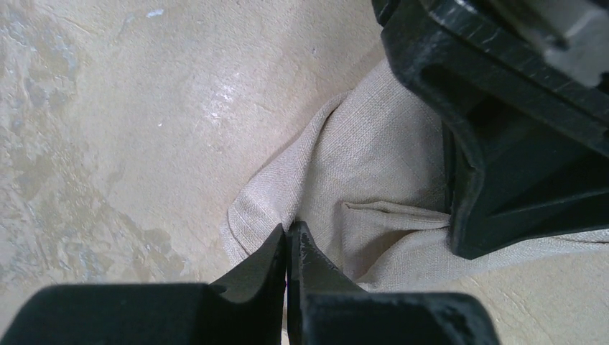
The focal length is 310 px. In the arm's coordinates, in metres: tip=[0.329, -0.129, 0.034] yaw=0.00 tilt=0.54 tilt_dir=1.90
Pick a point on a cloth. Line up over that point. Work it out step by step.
Cloth: at (354, 180)
Spot straight below the gripper: (297, 218)
Error right in the image ≈ 0.027 m
Error up in the image ≈ 0.020 m
Image right, in the arm's axes = (cos(yaw), sin(yaw)) = (cos(0.00), sin(0.00)) = (1.000, 0.000)
Image up, in the arm's axes = (-sin(yaw), cos(yaw)) = (0.000, 1.000)
Move = error right × image right + error up × image up = 0.027 × (1.000, 0.000) + 0.020 × (0.000, 1.000) = (0.027, 0.020) m
New position = tip + move = (0.329, -0.129) + (0.027, 0.020) = (0.356, -0.109) m
Length of the move = √(0.027² + 0.020²) = 0.034 m
Lined up before moving (within 0.02 m)? 0.034 ≥ 0.02, so no
